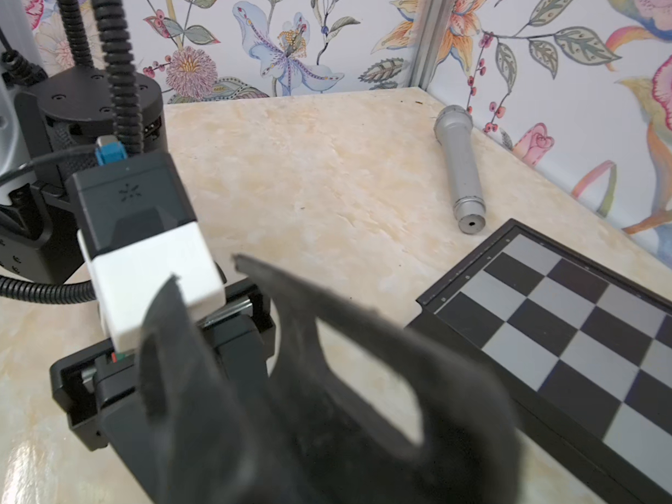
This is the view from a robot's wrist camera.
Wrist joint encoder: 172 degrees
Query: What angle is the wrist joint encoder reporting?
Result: 172 degrees
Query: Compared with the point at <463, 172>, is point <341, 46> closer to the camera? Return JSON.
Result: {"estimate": false}
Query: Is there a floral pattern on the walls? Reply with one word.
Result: Yes
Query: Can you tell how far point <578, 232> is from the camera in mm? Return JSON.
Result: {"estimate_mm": 455}
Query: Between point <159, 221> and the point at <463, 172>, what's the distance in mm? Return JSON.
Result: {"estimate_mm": 415}
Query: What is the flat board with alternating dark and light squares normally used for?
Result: Playing chess or checkers
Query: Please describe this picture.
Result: A black gripper reaches over a cream, marble-look surface with a checkered board and a grey cylindrical object on it, in front of flowered walls.
